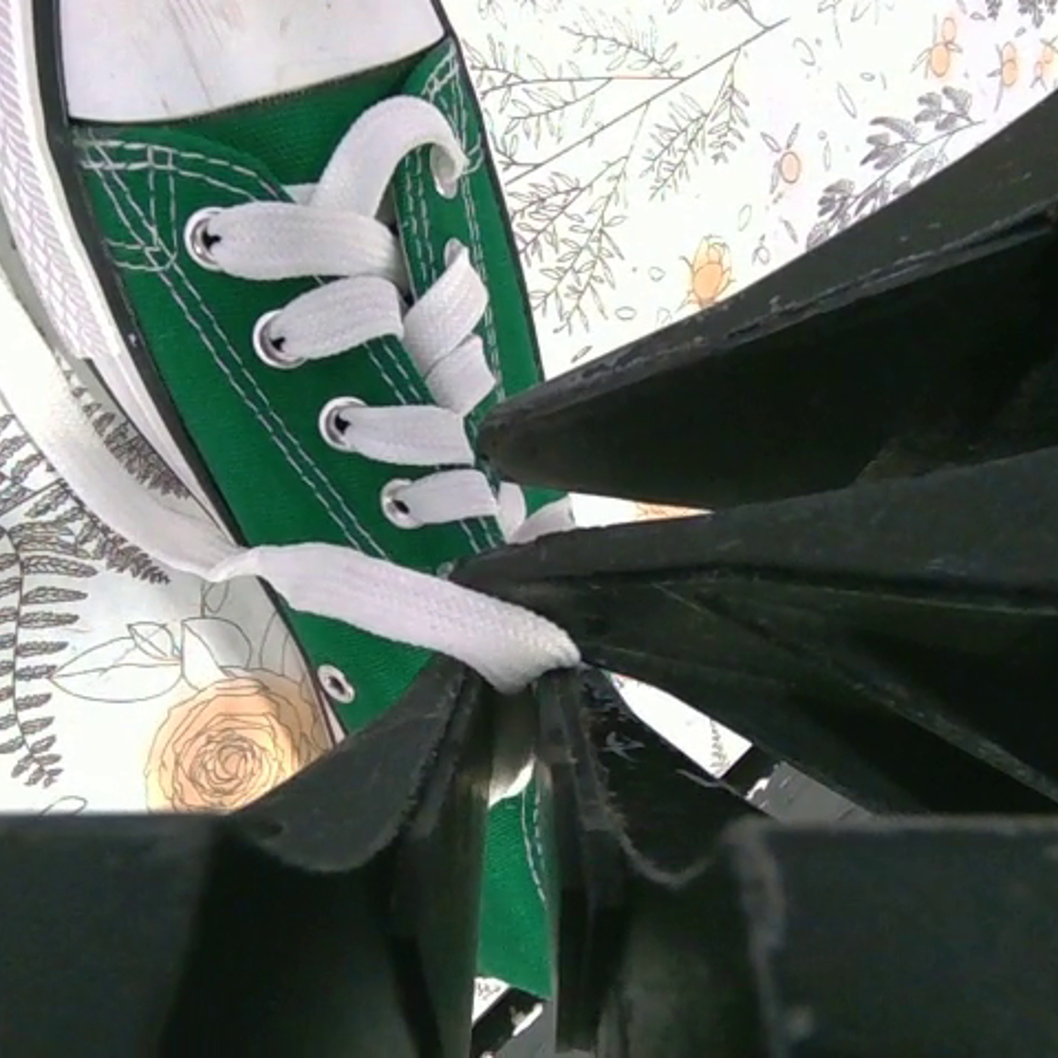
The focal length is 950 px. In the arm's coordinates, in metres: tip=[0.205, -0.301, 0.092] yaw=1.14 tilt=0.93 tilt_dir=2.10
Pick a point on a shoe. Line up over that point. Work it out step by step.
Shoe: at (247, 186)
Where the gripper would land: (297, 576)
Error right in the image ≈ -0.029 m
Error up in the image ≈ 0.073 m
Image right, in the arm's axes = (cos(yaw), sin(yaw)) = (cos(1.14), sin(1.14)) = (0.418, 0.909)
Image up, in the arm's axes = (-sin(yaw), cos(yaw)) = (-0.909, 0.418)
Move = error right × image right + error up × image up = -0.029 × (0.418, 0.909) + 0.073 × (-0.909, 0.418) = (-0.078, 0.004) m
New position = tip + move = (0.205, -0.301) + (-0.078, 0.004) = (0.127, -0.297) m
Length of the move = √((-0.078)² + 0.004²) = 0.078 m
Lined up before the move (within 0.02 m)? 0.078 ≥ 0.02, so no
